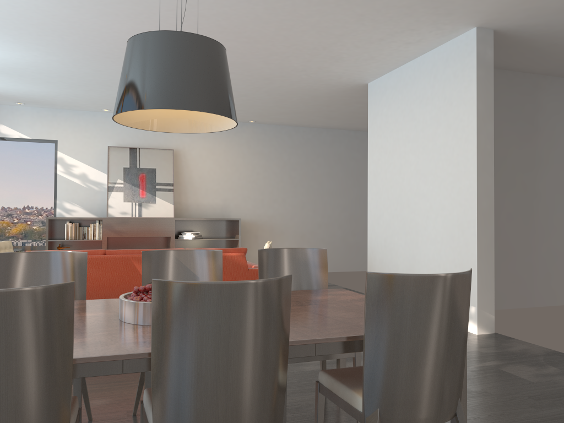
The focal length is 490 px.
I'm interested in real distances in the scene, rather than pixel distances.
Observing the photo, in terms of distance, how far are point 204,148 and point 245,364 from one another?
8582 mm

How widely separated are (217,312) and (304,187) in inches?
358

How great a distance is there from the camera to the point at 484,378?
359 centimetres

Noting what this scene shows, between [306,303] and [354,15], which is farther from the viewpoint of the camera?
[354,15]

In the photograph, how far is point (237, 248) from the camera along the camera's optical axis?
514cm

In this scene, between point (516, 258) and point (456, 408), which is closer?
point (456, 408)

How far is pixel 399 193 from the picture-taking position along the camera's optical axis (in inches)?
249

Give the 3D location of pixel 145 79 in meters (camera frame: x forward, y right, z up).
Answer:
(2.02, -0.56, 0.53)

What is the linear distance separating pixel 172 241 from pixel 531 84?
6.28 metres

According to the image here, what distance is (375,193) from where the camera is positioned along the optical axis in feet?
22.6

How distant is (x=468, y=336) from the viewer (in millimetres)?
4854

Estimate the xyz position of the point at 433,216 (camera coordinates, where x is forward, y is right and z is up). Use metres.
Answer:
(5.65, 1.75, -0.11)

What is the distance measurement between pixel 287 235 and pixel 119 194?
350cm

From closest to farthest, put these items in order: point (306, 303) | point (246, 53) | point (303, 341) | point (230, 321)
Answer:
point (230, 321) → point (303, 341) → point (306, 303) → point (246, 53)

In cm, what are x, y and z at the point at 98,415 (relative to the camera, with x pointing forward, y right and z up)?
(286, -108, -122)

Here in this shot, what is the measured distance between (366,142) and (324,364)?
8397 mm

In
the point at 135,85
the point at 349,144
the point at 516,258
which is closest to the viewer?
the point at 135,85

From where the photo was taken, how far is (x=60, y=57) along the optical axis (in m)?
6.05

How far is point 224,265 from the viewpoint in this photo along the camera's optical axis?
5.01 m

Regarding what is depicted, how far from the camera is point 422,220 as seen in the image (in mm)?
5848

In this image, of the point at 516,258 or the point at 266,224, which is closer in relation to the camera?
the point at 516,258

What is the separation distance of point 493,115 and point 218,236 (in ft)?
19.7

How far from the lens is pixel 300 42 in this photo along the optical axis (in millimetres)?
5504
